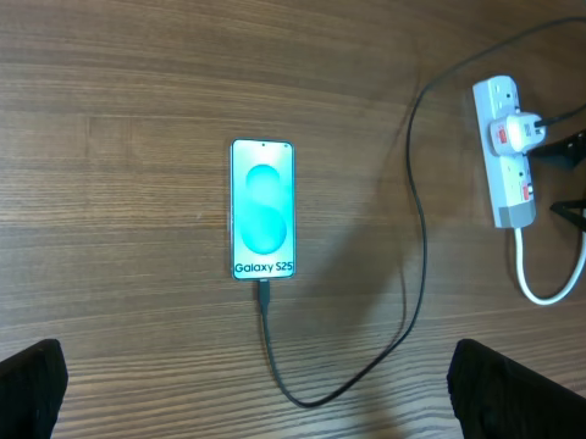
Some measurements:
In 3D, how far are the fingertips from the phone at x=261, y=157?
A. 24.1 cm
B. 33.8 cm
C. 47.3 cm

B

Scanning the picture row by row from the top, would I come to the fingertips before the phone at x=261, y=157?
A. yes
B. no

B

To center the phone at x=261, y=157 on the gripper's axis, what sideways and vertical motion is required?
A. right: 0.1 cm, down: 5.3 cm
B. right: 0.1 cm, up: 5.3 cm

A

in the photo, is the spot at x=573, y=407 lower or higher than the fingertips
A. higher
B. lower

B

